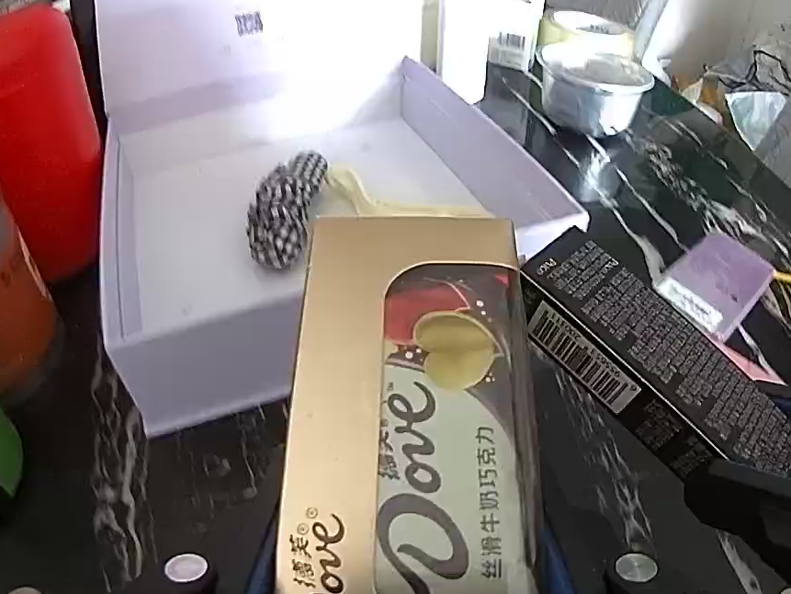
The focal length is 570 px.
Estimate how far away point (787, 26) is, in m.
1.545
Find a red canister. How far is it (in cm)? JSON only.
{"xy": [11, 74], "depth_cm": 20.9}
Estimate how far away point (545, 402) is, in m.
0.251
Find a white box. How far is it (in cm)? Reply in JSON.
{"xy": [210, 99], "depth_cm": 35.3}
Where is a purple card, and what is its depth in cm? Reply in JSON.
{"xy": [720, 278], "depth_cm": 28.8}
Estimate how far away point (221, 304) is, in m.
0.282
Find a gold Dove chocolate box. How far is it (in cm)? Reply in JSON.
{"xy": [409, 506], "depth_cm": 8.7}
